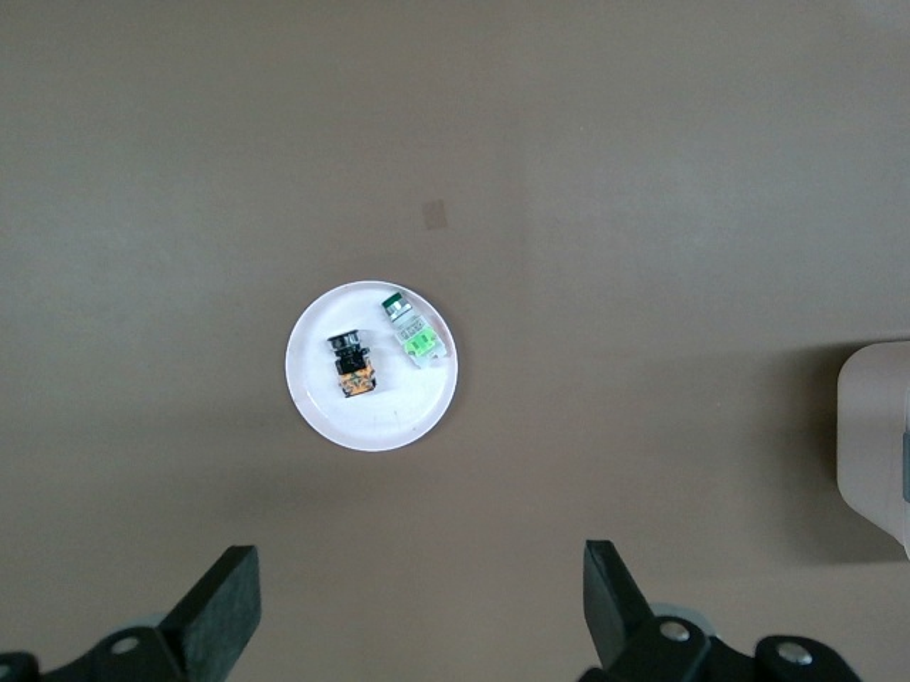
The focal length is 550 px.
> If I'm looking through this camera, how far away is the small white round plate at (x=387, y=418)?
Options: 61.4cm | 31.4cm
61.4cm
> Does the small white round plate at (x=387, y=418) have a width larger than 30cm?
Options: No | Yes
No
